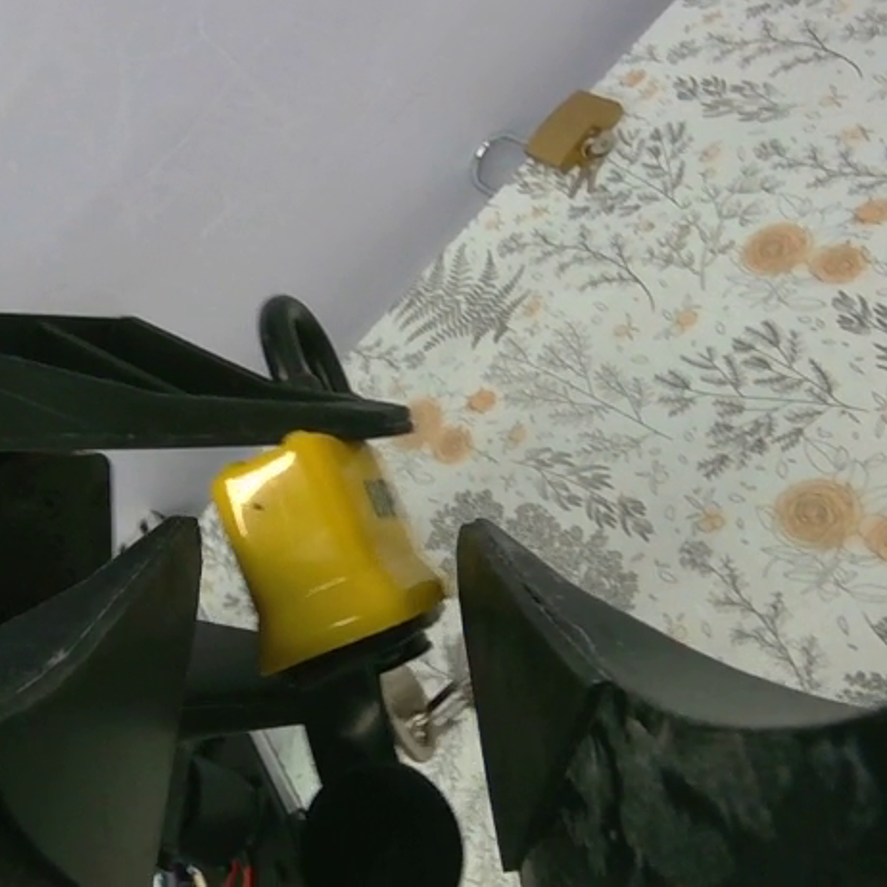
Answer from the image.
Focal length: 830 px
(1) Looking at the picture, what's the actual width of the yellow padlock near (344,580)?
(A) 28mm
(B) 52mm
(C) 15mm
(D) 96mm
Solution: (A)
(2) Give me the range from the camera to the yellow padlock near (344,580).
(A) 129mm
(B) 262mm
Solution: (A)
